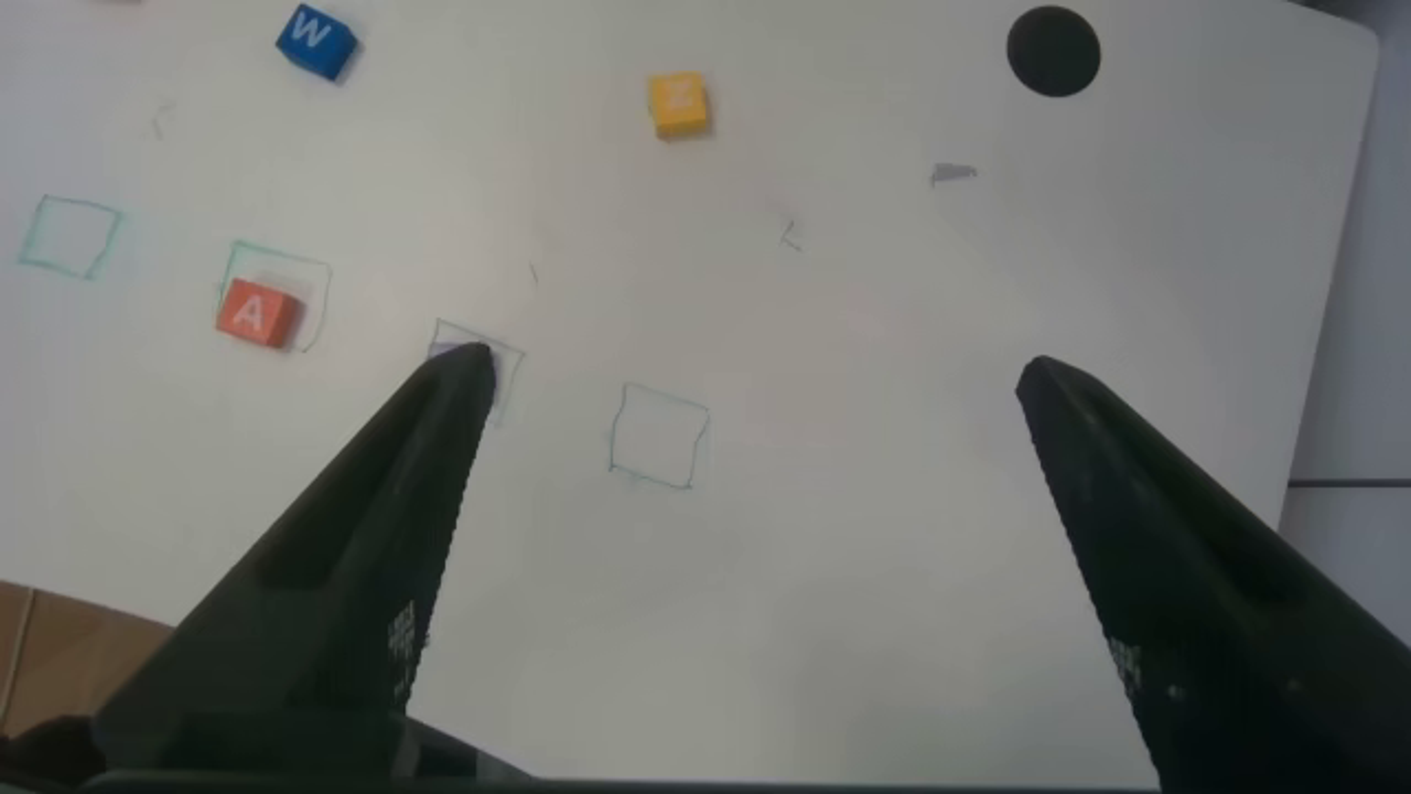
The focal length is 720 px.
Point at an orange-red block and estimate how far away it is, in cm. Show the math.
Position in the image: (256, 309)
Edge pixels: (222, 301), (289, 324)
Span in the image = √((289 - 222)² + (324 - 301)²) = 71 px
Physical span ≈ 3.6 cm
Distance = focal length · physical span / span in the image = 720 · 3.6 / 71 = 36.5 cm
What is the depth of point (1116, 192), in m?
0.429
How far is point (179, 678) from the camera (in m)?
0.071
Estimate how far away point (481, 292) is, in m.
0.404
